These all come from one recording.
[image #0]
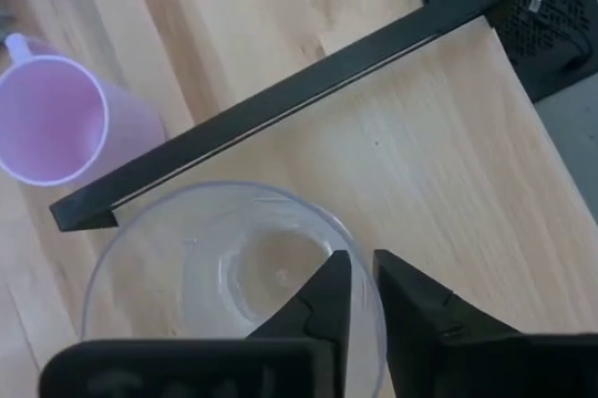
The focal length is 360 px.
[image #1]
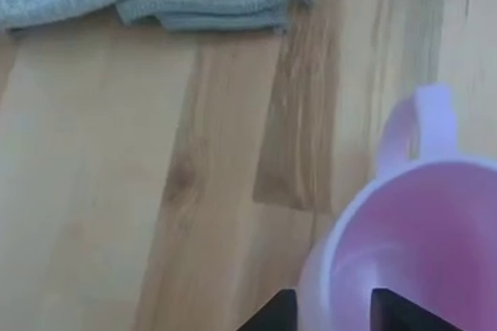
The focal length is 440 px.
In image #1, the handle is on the right.
